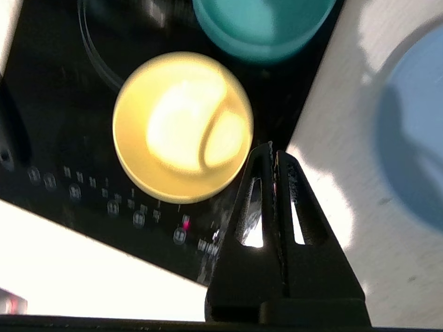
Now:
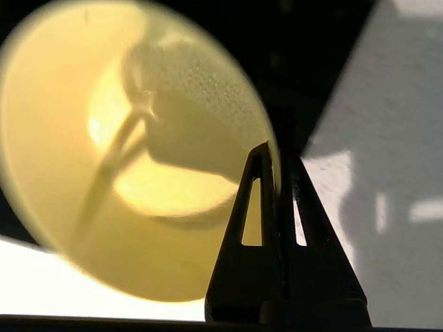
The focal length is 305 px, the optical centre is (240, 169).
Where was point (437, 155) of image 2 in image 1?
[357, 198]
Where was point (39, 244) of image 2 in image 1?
[120, 249]
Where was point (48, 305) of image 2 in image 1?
[119, 290]
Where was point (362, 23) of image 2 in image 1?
[296, 125]
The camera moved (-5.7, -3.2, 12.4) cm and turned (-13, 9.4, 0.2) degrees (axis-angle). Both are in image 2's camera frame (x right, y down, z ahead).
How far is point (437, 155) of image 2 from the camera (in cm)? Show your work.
In image 1: (357, 198)
Lens distortion: small
With the camera's turn undone = (357, 198) rotated by (13, -9.4, -0.2) degrees = (303, 128)
Disparity in x = 303 - 437 = -134 px
Pixels from centre = 303 - 240 = 63 px
Depth = (focal length · move right - pixels from centre · move ahead) / disparity = (305 · (-5.7) - 63 · 12.4) / (-134) = (-1738.5 - 781.2) / (-134) = -2519.7 / (-134) = 18.8 cm
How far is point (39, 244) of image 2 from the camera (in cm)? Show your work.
In image 1: (120, 249)
Lens distortion: small
With the camera's turn undone = (120, 249) rotated by (13, -9.4, -0.2) degrees = (63, 182)
Disparity in y = 182 - 244 = -62 px
Pixels from centre = 182 - 169 = 13 px
Depth = (focal length · move down - pixels from centre · move ahead) / disparity = (305 · (-3.2) - 13 · 12.4) / (-62) = (-976 - 161.2) / (-62) = -1137.2 / (-62) = 18.3 cm
